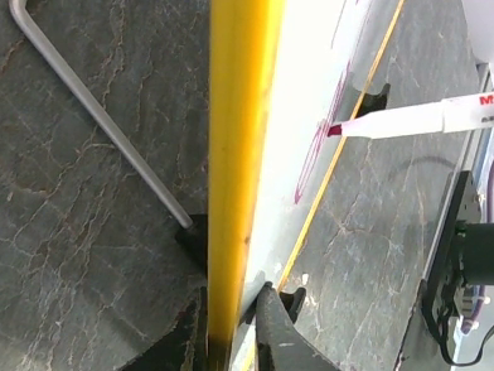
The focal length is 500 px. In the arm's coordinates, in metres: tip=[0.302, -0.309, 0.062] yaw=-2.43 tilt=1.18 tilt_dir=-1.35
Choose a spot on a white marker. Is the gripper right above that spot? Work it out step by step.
White marker: pixel (476, 111)
Spot straight below the gripper: (120, 296)
Gap right in the image ≈ 0.032 m
Gap up in the image ≈ 0.053 m
Image right, in the arm's axes = (cos(yaw), sin(yaw)) = (cos(-2.43), sin(-2.43)) = (-0.757, -0.653)
Image up, in the arm's axes = (-sin(yaw), cos(yaw)) = (0.653, -0.757)
Move = gap right · image right + gap up · image up = 0.032 · (-0.757, -0.653) + 0.053 · (0.653, -0.757) = (0.010, -0.061) m
Goal = tip + move = (0.302, -0.309) + (0.010, -0.061) = (0.312, -0.370) m
Length of the move = √(0.010² + (-0.061)²) = 0.062 m
Lined up (within 0.02 m)? 0.062 ≥ 0.02, so no
